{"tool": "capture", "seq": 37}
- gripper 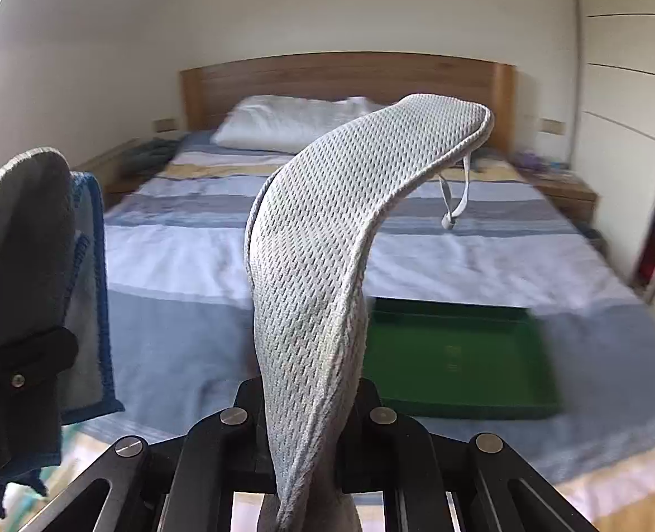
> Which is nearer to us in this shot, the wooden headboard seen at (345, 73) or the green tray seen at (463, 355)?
The green tray
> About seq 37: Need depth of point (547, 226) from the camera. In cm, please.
69.2 cm
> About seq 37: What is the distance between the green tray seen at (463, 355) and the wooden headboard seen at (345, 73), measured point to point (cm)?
159.8 cm
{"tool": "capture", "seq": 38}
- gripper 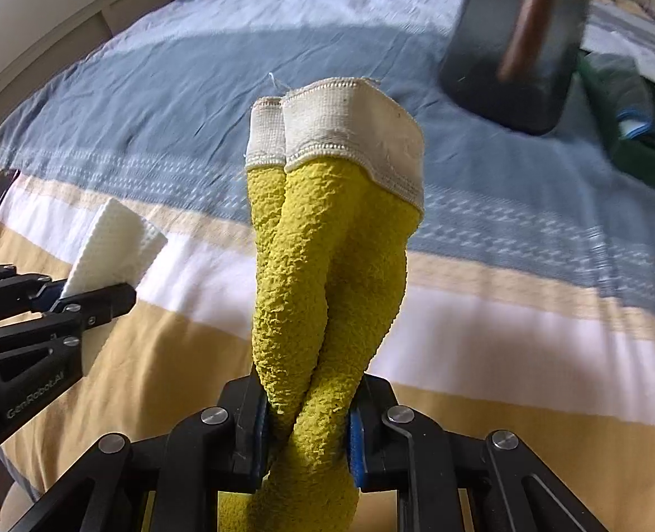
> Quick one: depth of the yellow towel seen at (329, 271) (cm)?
9.2 cm
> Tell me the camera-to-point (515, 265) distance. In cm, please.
18.8 cm
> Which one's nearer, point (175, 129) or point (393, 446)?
Point (393, 446)
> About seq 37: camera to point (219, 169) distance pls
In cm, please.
100.4 cm
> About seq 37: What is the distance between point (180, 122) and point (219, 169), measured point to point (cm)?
104.9 cm
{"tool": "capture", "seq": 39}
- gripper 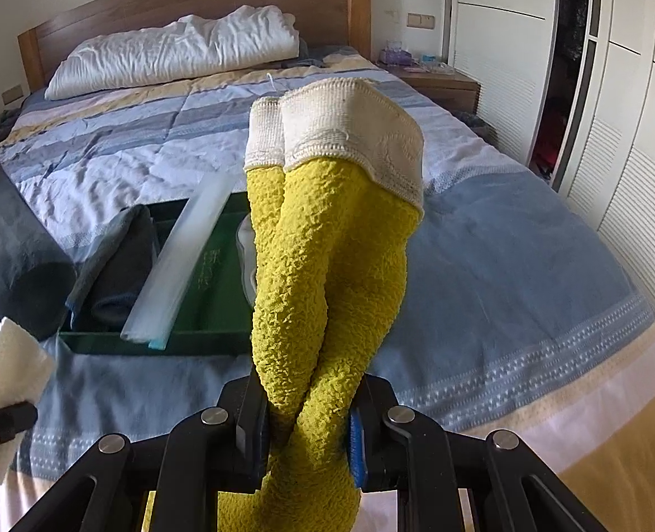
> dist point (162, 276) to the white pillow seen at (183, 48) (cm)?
110.9 cm
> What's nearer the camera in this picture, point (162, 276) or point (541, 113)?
Point (162, 276)
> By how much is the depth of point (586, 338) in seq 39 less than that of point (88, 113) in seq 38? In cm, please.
5.7 cm
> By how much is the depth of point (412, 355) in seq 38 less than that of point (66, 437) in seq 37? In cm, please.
7.1 cm
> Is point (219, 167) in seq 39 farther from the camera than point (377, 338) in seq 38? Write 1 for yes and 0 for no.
1
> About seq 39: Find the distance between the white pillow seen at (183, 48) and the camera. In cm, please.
100.2 cm
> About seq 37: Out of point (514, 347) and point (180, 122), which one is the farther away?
Point (180, 122)
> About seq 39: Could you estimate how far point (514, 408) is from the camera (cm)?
25.9 cm
